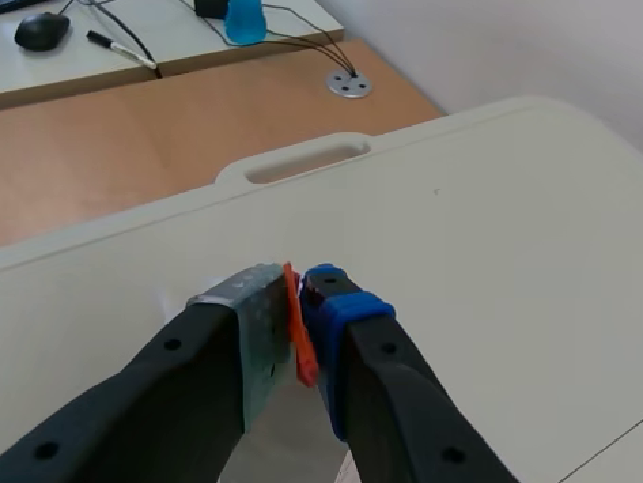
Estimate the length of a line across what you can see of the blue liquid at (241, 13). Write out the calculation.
Actual span ~ 5.7 cm
Endpoints: (227, 13), (263, 13)
Span in the image = 263 - 227 = 36 px
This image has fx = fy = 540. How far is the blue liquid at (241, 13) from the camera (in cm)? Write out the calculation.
Depth = focal length * actual span / span in the image = 540 * 5.7 / 36 = 85.5 cm
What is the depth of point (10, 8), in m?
0.84
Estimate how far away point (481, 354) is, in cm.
30.9
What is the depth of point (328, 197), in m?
0.37
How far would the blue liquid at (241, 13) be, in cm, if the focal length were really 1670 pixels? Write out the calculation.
Depth = focal length * actual span / span in the image = 1670 * 5.7 / 36 = 264.4 cm
